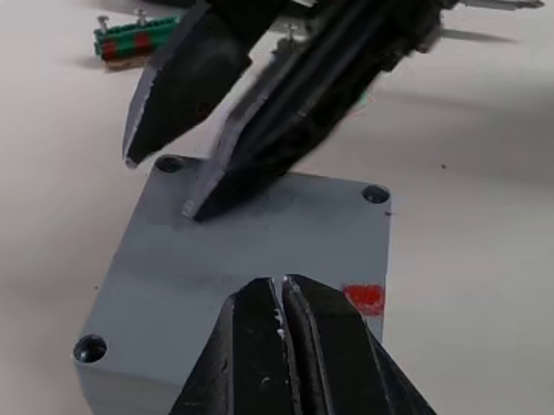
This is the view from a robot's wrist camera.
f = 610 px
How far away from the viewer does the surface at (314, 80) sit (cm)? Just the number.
15.9
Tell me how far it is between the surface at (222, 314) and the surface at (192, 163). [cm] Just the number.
10.0
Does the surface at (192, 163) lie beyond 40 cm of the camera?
no
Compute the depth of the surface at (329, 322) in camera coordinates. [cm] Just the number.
7.5
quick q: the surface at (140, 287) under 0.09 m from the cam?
no
